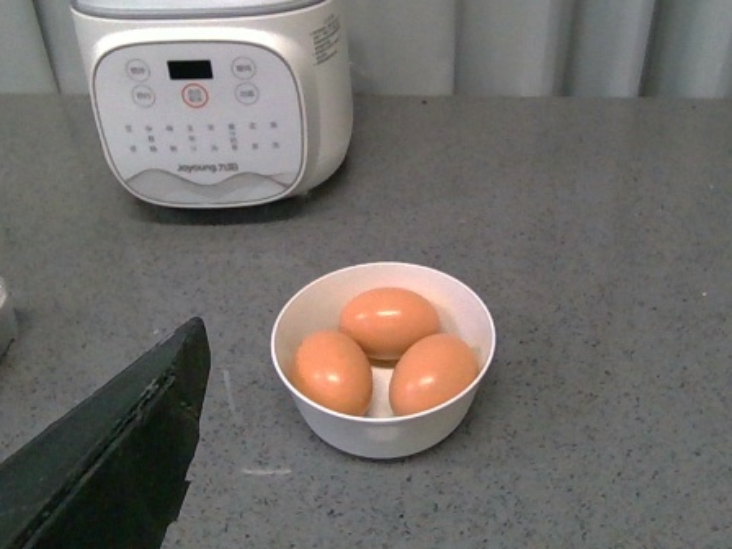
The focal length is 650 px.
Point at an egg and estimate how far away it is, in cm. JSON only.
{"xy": [435, 368], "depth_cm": 33.2}
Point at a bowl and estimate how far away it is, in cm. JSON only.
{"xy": [373, 435], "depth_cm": 31.5}
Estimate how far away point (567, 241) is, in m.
0.50
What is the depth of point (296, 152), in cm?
49.0
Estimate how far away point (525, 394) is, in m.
0.37
